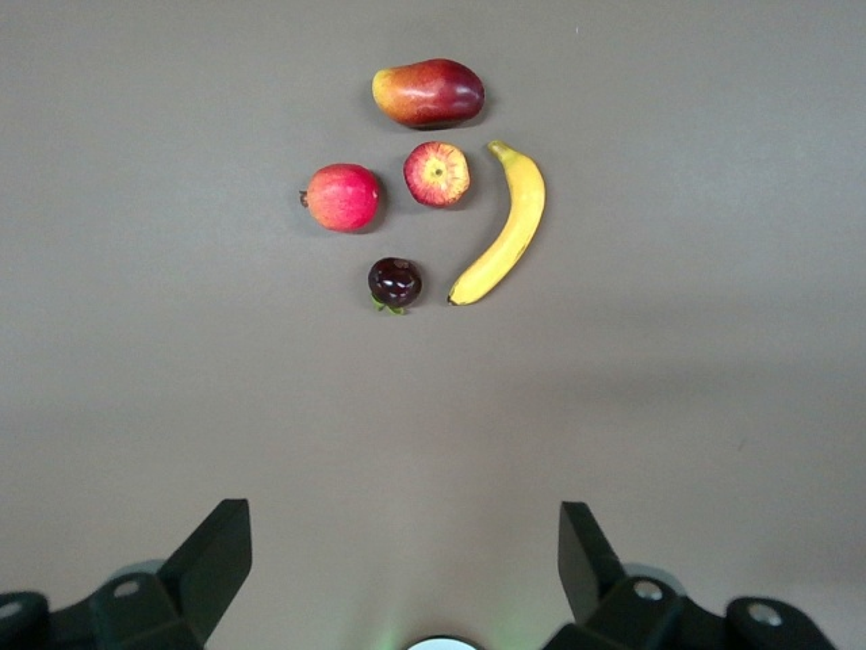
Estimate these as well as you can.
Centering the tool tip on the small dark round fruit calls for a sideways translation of 3.7 cm left.
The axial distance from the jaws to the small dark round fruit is 43.3 cm.
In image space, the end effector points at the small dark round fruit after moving up.
